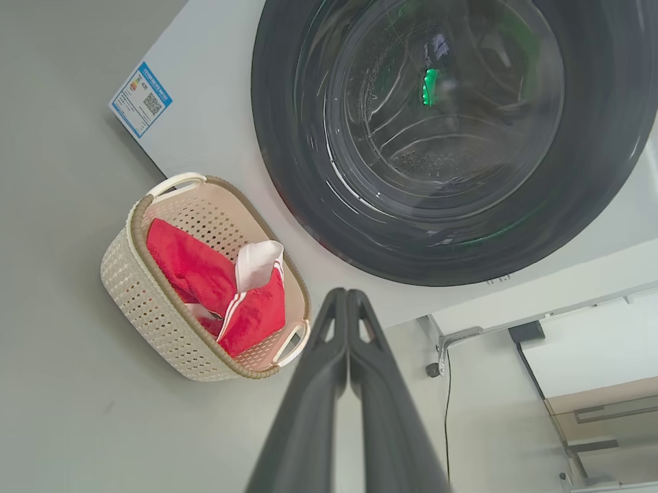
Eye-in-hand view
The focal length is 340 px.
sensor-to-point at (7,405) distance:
32.1 cm
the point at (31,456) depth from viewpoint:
32.4 cm
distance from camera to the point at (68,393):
37.1 cm
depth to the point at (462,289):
47.5 cm
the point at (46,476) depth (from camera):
32.9 cm
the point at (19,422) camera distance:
32.5 cm
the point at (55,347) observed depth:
37.4 cm
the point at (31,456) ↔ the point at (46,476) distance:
2.7 cm
